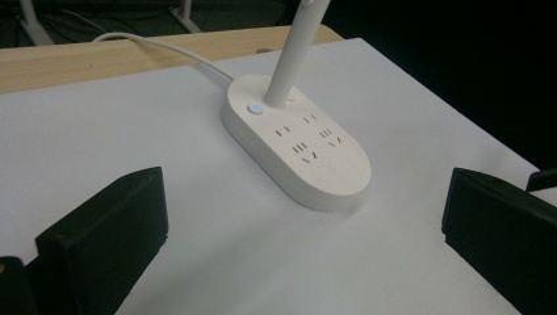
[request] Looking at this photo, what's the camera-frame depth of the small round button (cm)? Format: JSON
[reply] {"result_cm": 28.8}
